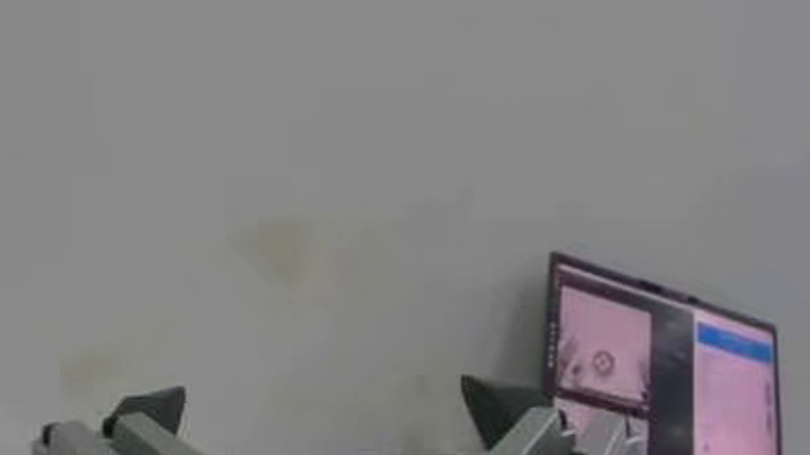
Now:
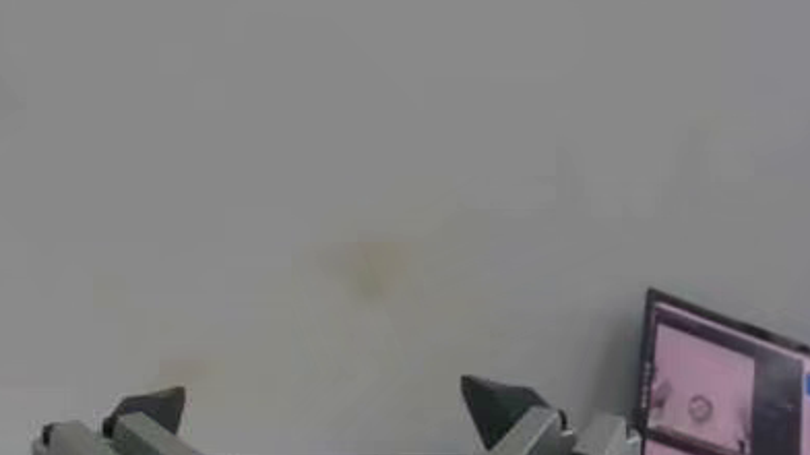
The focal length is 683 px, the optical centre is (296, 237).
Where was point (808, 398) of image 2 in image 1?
[699, 346]
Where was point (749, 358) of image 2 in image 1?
[645, 313]
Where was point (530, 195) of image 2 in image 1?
[435, 167]
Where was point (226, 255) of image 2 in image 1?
[134, 242]
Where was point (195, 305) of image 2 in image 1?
[105, 294]
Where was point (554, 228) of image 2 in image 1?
[461, 199]
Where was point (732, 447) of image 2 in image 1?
[634, 398]
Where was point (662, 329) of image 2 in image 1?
[565, 291]
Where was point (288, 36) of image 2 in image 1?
[186, 16]
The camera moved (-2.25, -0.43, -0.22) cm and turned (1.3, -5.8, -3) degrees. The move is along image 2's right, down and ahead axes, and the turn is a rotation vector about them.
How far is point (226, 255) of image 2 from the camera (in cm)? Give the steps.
In image 1: (134, 242)
Lens distortion: small
With the camera's turn undone = (134, 242) rotated by (-1.3, 5.8, 3) degrees = (205, 251)
Shift in x = 205 − 226 = -21 px
Pixels from centre = 205 − 296 = -91 px
Depth = (focal length × move right − pixels from centre × move ahead) / shift = (683 × (-2.25) − (-91) × (-0.22)) / (-21) = (-1536.75 − 20.02) / (-21) = -1556.77 / (-21) = 74.1 cm
